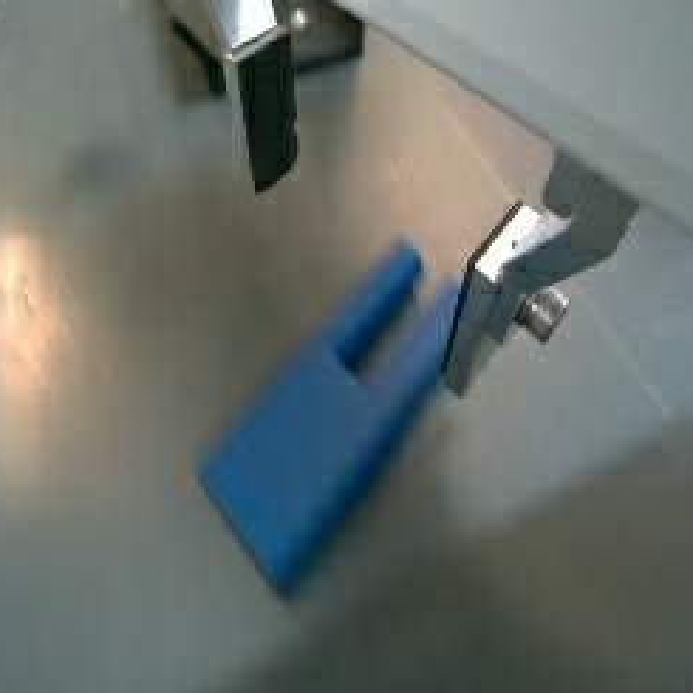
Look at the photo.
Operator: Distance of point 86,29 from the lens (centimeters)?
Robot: 26.1 centimeters
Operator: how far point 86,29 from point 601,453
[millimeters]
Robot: 320 millimeters
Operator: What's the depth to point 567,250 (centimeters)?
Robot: 9.0 centimeters
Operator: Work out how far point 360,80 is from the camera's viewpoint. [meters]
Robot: 0.246 meters
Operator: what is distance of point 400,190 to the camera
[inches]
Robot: 8.1 inches
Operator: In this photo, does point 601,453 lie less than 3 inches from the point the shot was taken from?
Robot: no
